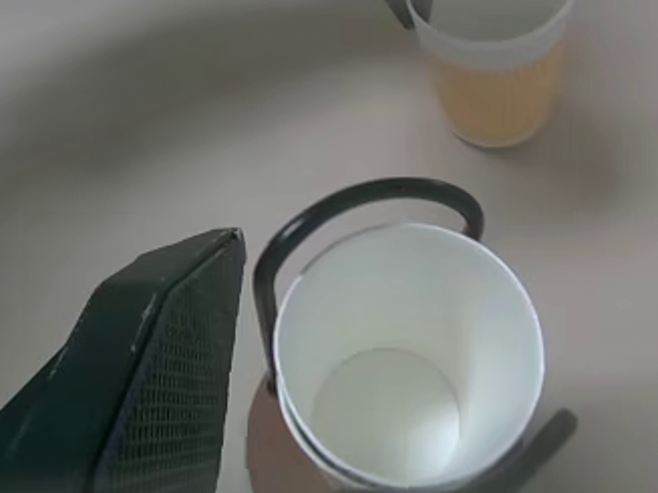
Q: Distance of the surface at (190, 85) relative to the surface at (135, 180)?
A: 0.055 meters
Q: What's the distance to the surface at (485, 349) from the camera position?
A: 0.265 meters
Q: In this picture, how far from the camera is the surface at (190, 85)?
A: 0.383 meters
Q: Camera-to-surface at (385, 117) range?
A: 0.373 meters
Q: Depth-wise, which is further back, the surface at (556, 53) or the surface at (196, 339)?
A: the surface at (556, 53)
Q: Find the distance between the surface at (135, 180) and the camera.
A: 0.362 meters
Q: how far away is the surface at (496, 347) from the camera in this shot
A: 0.256 meters
